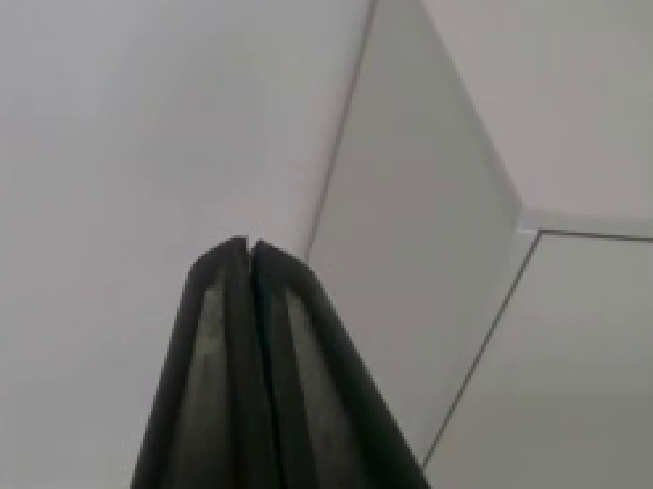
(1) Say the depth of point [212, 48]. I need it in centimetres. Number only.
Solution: 57.6
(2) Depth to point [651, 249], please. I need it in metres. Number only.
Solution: 0.338
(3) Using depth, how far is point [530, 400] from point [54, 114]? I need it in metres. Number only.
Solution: 0.375
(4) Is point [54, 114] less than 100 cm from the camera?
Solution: Yes
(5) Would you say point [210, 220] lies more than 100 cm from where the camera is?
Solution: No
